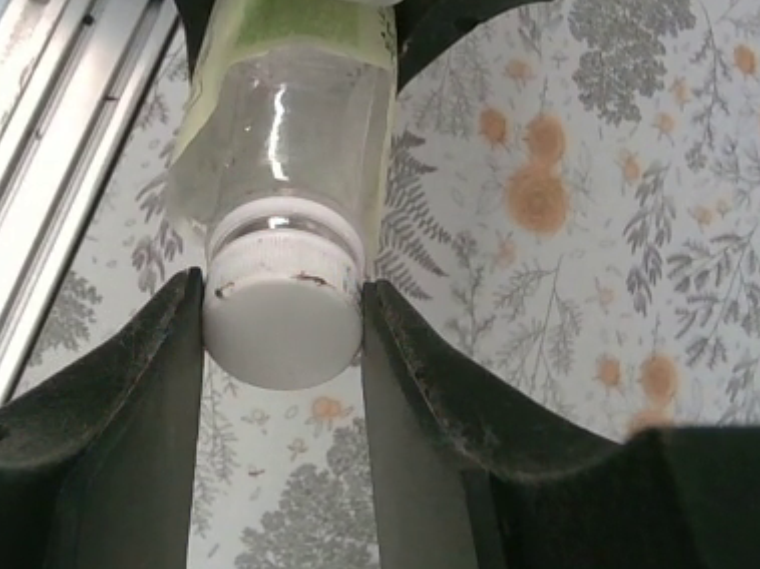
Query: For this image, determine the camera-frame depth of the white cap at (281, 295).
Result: Around 135 millimeters.
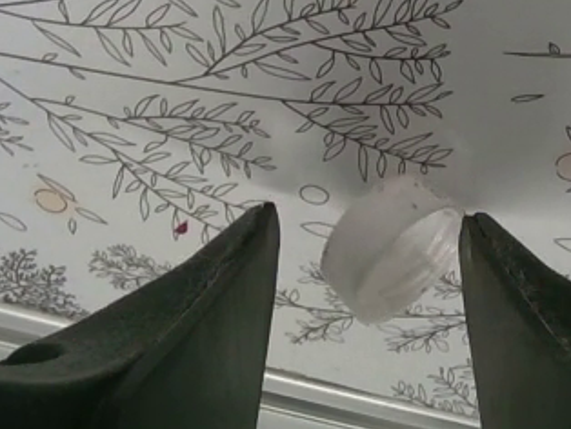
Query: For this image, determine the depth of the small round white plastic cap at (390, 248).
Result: Around 146 millimeters.
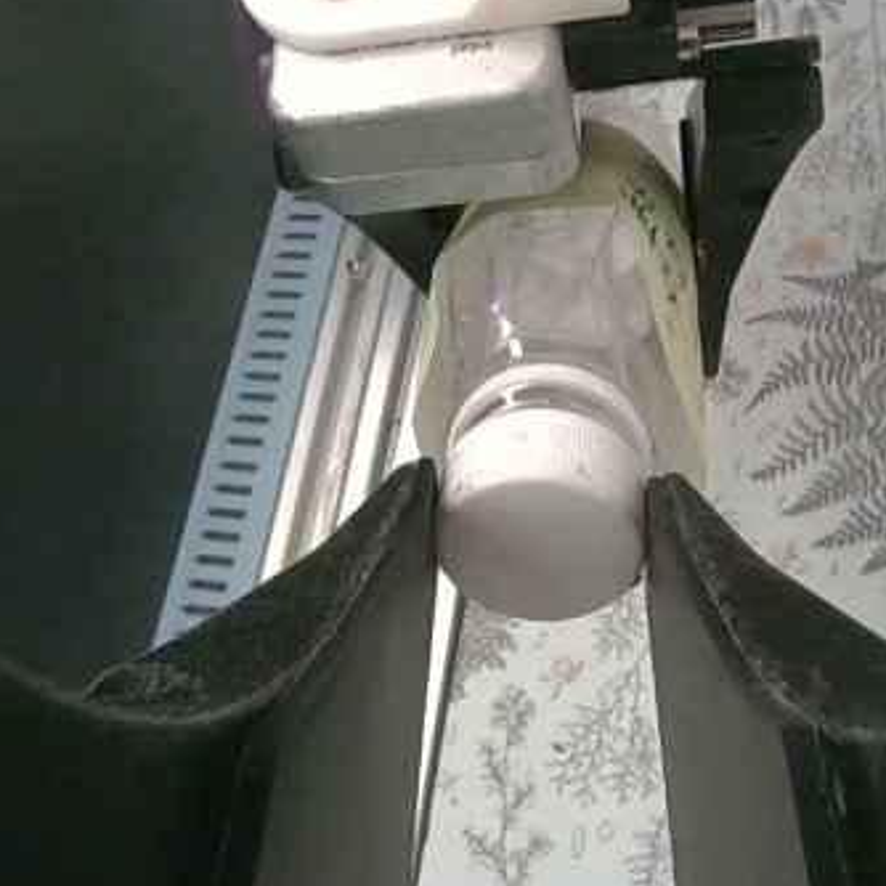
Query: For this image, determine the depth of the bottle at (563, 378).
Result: Around 150 millimeters.
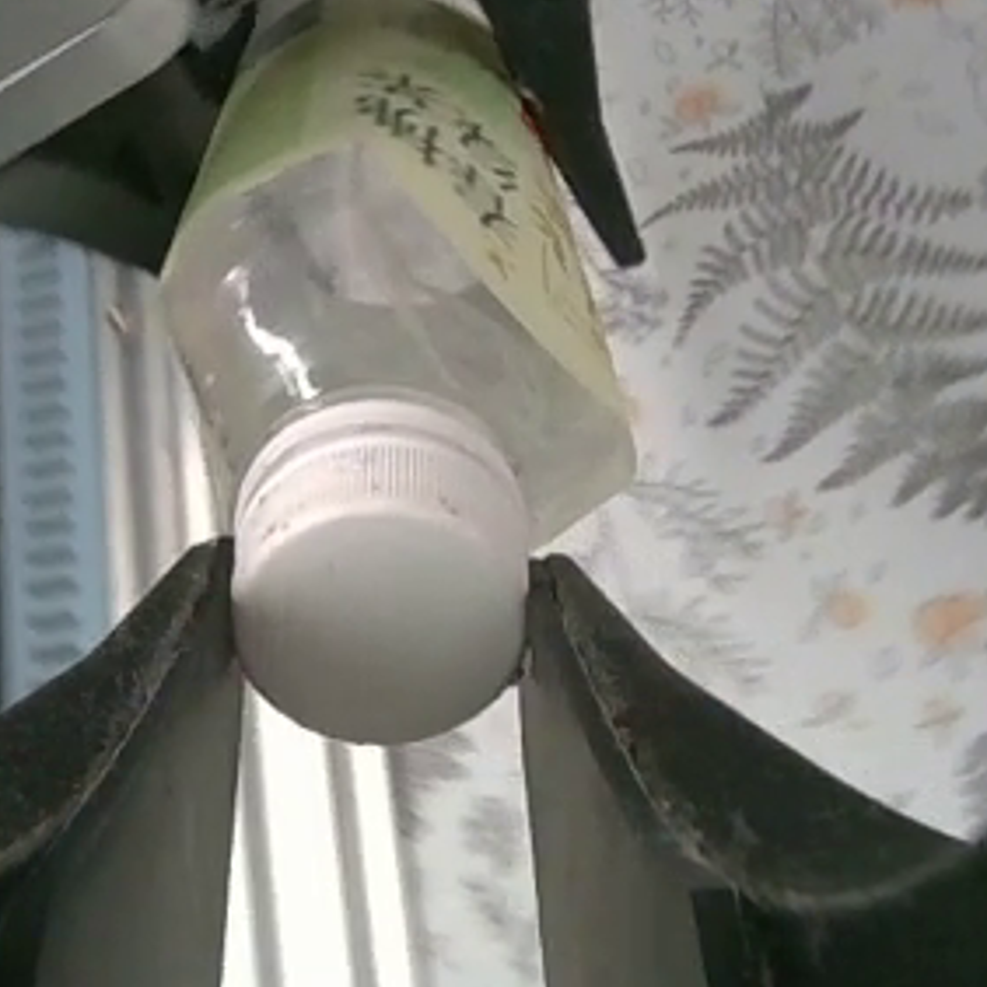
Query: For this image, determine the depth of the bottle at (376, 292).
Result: Around 156 millimeters.
